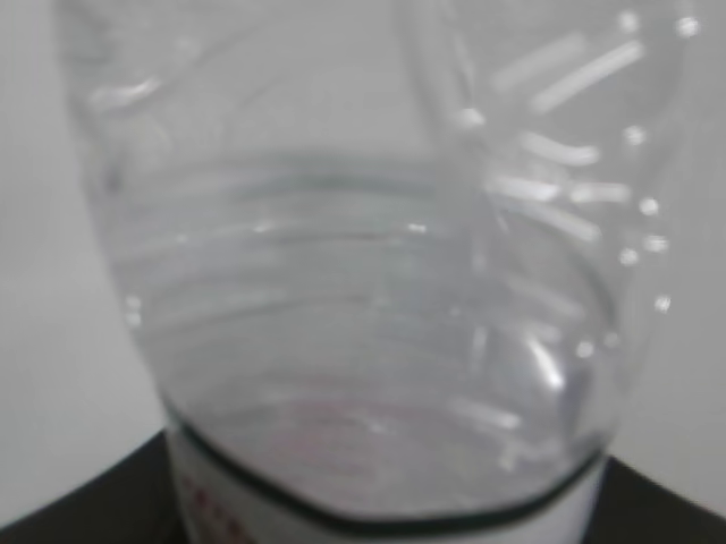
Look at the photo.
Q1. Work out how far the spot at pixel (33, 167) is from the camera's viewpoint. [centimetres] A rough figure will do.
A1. The camera is separated from the spot at pixel (33, 167) by 28 centimetres.

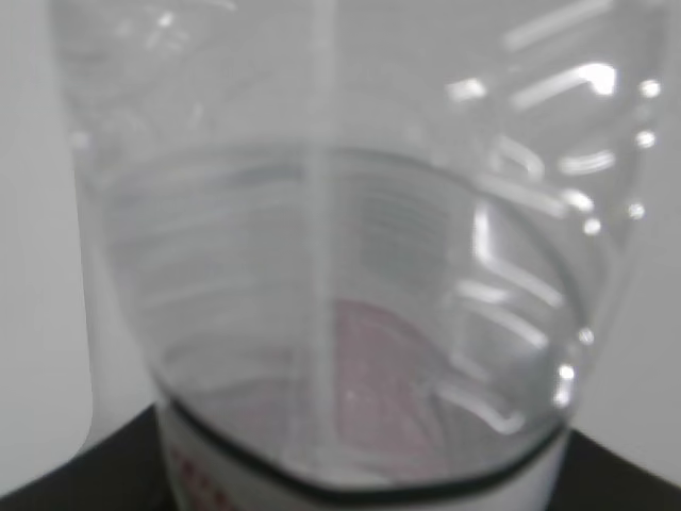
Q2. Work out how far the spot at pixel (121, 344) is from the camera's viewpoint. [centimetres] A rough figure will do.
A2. The camera is separated from the spot at pixel (121, 344) by 51 centimetres.

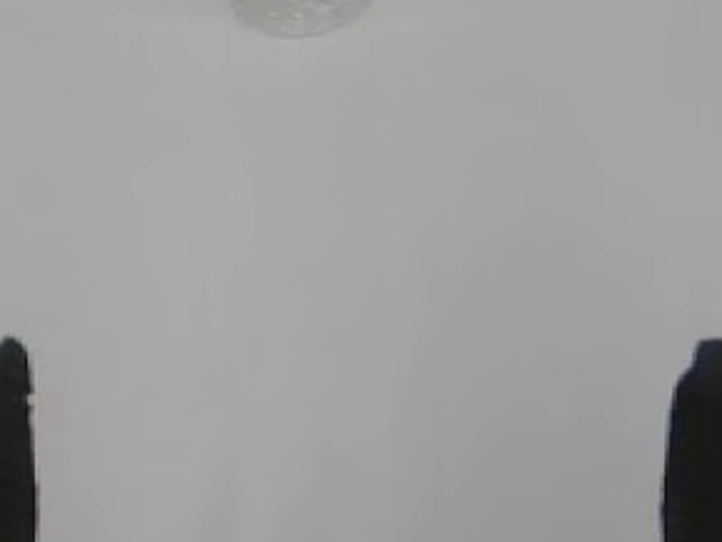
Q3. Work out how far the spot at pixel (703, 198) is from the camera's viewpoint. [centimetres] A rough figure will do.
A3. The camera is separated from the spot at pixel (703, 198) by 44 centimetres.

